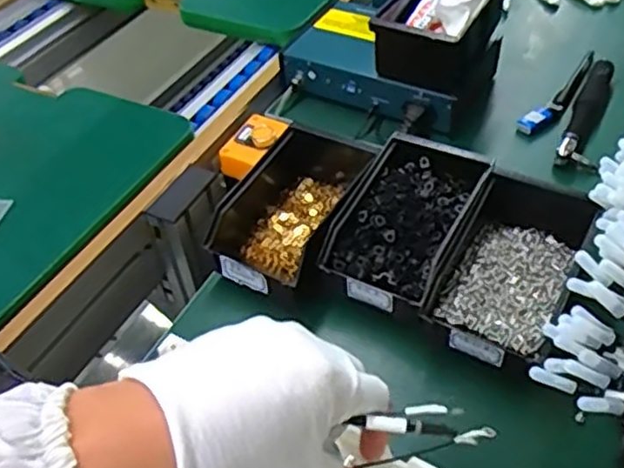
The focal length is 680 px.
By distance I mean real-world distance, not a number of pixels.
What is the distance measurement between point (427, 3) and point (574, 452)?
1.676 ft

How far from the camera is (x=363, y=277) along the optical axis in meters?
0.608

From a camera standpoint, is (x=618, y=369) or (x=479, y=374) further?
(x=479, y=374)

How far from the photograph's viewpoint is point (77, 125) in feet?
2.526

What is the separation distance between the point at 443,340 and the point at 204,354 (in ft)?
1.012

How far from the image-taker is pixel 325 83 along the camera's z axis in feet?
2.719

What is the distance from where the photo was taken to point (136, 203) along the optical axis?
2.268 feet

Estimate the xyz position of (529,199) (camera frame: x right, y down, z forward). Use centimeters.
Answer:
(20.5, -3.4, 64.6)

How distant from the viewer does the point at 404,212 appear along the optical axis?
637 millimetres

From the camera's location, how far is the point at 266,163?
0.673 meters

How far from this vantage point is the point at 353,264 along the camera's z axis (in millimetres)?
616

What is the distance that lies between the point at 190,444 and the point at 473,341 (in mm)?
333

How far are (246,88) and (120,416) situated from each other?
0.605 meters

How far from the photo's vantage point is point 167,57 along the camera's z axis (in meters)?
2.030

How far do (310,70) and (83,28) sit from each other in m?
0.464

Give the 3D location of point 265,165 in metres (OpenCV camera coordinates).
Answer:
(-0.046, -0.069, 0.671)

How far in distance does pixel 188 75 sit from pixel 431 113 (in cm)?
84.7

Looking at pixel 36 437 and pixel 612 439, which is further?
pixel 612 439

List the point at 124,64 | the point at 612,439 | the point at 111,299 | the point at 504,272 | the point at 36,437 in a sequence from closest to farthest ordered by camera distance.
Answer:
the point at 36,437, the point at 612,439, the point at 504,272, the point at 111,299, the point at 124,64

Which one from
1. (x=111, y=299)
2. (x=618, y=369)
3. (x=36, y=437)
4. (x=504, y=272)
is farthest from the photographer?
(x=111, y=299)

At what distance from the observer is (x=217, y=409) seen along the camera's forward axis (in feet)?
0.948

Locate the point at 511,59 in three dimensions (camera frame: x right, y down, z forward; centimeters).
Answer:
(26.5, -23.4, 90.1)

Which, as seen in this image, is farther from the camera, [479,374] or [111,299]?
[111,299]
